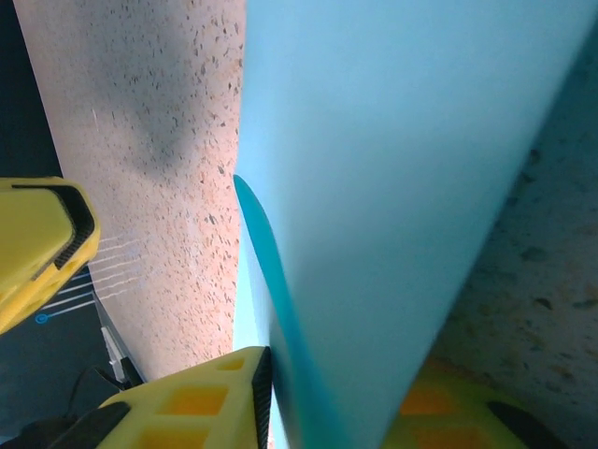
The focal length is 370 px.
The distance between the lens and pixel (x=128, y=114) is 21.0 centimetres.
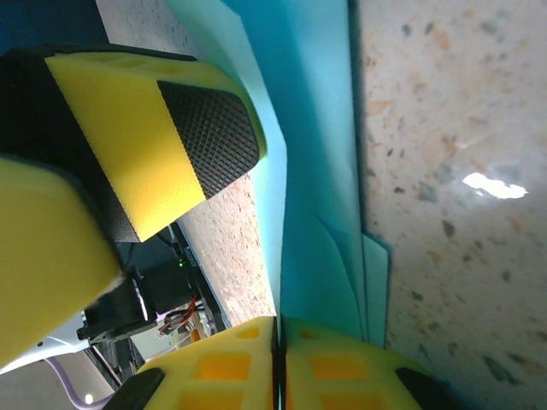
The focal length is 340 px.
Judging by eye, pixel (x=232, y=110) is 6.8 centimetres from the camera.
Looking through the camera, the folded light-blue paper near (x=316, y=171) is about 6.6 centimetres away.
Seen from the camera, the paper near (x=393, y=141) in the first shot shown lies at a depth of 7.0 centimetres.
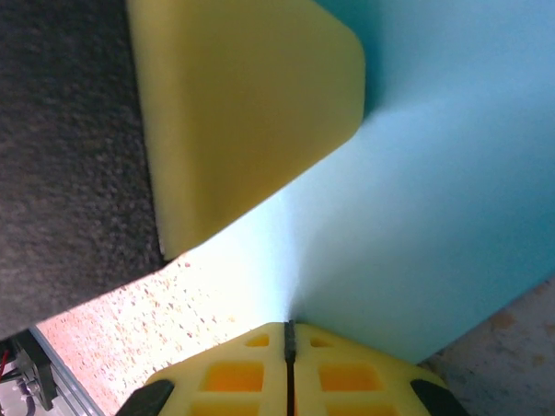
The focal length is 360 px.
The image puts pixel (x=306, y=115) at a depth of 4.8 centimetres.
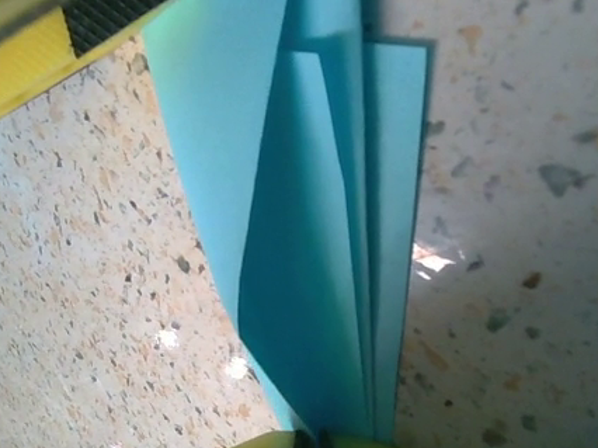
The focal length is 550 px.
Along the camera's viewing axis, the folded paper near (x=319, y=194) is 7.3 centimetres out.
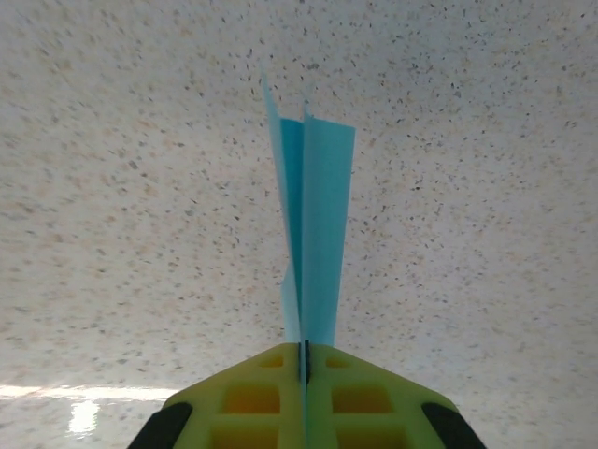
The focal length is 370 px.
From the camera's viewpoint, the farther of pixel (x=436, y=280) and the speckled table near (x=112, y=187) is pixel (x=436, y=280).
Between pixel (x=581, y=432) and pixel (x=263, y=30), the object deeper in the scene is pixel (x=581, y=432).
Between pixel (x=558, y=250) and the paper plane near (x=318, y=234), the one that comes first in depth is the paper plane near (x=318, y=234).
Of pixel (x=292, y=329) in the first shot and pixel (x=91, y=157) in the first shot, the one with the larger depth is pixel (x=91, y=157) in the first shot.
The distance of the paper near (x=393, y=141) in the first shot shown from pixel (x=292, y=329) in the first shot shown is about 5.6 centimetres.
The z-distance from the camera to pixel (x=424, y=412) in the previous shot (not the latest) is 7.6 centimetres.
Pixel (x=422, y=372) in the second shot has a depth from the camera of 6.1 centimetres.
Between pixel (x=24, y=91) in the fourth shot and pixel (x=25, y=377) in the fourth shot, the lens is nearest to pixel (x=24, y=91) in the fourth shot.
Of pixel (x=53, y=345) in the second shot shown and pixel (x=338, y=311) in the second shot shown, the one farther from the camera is pixel (x=53, y=345) in the second shot shown.
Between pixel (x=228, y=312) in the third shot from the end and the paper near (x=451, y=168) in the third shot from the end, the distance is 7.8 centimetres.
